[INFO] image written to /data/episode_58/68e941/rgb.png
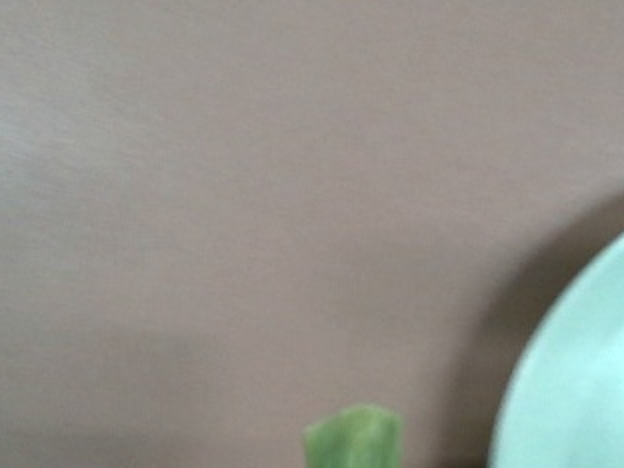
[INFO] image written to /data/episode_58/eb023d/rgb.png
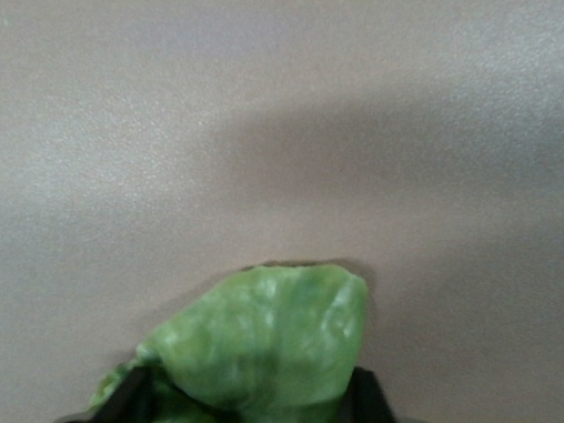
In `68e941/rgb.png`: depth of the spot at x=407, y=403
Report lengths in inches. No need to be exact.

10 inches.

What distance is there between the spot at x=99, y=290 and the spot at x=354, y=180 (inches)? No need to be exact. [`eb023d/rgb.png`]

4 inches.

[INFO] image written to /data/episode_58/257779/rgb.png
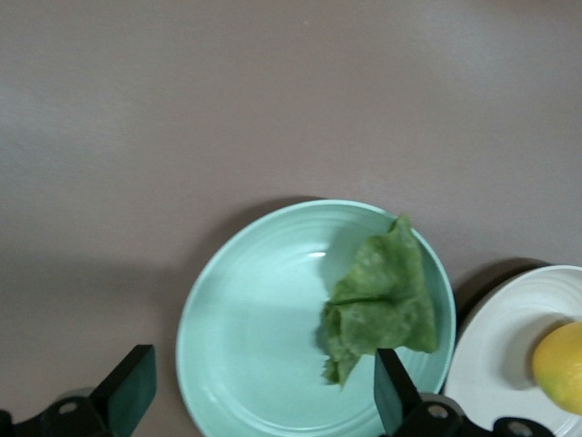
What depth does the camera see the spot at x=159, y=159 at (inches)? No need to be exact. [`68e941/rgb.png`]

10 inches.

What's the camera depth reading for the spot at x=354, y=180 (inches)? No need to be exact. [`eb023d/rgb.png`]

5 inches.

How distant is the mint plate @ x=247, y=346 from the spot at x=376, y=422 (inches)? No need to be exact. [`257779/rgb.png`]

5 inches.

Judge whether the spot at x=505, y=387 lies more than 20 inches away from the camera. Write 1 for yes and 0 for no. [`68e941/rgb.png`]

0

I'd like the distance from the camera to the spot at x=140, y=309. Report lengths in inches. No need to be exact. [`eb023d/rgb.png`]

6 inches.

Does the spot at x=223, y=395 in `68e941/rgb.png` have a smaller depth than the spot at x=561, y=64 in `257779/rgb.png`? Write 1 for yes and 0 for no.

1

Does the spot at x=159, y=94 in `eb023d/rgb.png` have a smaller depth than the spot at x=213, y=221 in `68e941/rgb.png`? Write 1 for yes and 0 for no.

1

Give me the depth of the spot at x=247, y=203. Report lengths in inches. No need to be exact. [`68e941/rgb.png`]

10 inches.

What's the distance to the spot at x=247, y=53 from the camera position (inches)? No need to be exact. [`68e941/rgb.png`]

10 inches.

